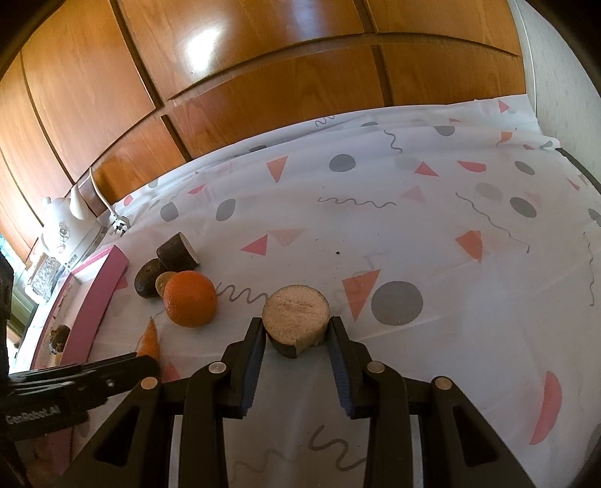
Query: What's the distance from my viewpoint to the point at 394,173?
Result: 20.1 centimeters.
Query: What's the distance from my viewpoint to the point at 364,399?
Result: 6.5 centimeters.
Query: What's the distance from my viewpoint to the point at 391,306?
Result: 11.9 centimeters.
